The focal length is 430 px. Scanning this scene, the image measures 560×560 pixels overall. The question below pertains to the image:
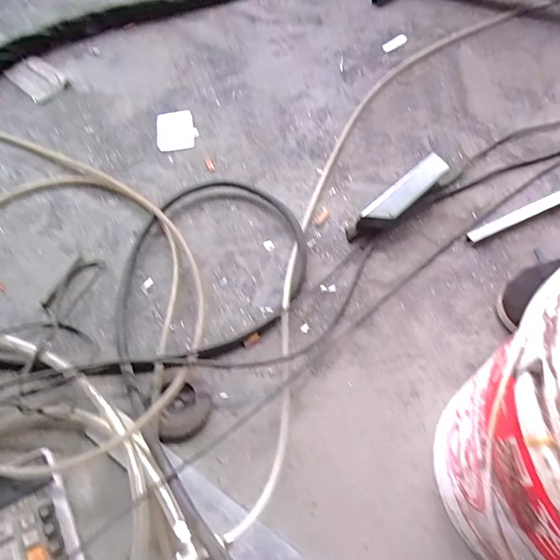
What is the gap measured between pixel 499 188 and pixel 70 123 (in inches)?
34.22

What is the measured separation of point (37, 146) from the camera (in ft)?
2.82

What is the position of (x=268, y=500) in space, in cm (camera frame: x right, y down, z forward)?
(-1.4, 27.3, 53.1)

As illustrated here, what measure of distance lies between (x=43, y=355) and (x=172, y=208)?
0.32 meters

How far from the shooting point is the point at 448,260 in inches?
28.05

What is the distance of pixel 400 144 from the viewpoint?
2.739 ft

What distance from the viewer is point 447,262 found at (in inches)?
27.96

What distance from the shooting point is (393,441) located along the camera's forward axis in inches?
22.55

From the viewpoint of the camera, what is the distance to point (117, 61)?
1044 millimetres

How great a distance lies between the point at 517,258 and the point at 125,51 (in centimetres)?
98.4

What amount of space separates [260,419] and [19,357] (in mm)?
370

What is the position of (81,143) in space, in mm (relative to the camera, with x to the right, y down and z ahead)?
(-406, -279, 879)

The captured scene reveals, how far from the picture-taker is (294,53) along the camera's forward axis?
1.00 metres

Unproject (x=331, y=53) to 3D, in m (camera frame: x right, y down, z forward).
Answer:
(0.122, -0.536, 1.016)

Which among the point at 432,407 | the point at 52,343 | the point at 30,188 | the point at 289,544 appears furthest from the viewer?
the point at 30,188

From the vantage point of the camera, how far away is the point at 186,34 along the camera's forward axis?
3.479 ft

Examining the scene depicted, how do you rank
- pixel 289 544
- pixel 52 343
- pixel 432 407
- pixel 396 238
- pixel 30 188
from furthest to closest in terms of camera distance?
pixel 30 188
pixel 396 238
pixel 52 343
pixel 432 407
pixel 289 544

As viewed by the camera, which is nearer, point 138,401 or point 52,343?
point 138,401

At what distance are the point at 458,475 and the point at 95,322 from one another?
55.0 centimetres

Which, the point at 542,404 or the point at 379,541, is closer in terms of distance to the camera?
the point at 542,404

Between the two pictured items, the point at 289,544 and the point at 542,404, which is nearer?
the point at 542,404

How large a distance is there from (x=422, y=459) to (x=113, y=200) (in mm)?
662

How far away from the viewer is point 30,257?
74.6 cm
